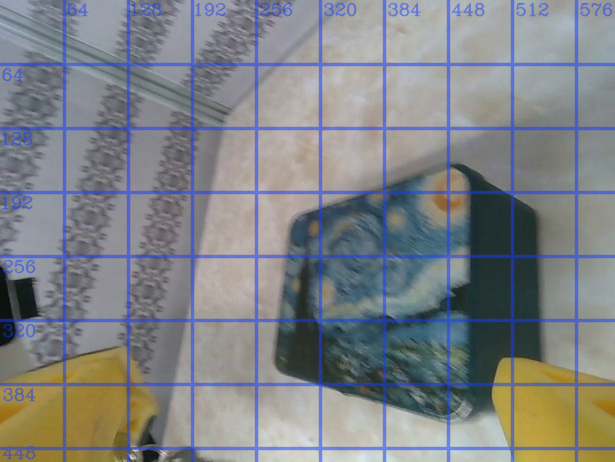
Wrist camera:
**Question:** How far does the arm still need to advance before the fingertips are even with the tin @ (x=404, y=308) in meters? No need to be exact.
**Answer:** 0.10

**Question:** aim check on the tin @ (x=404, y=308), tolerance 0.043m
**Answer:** no

